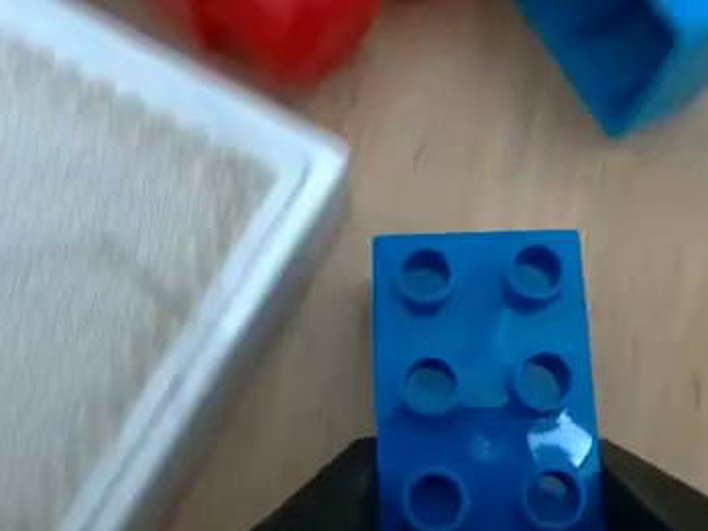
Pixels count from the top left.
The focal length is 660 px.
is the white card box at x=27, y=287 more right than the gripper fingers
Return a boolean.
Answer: False
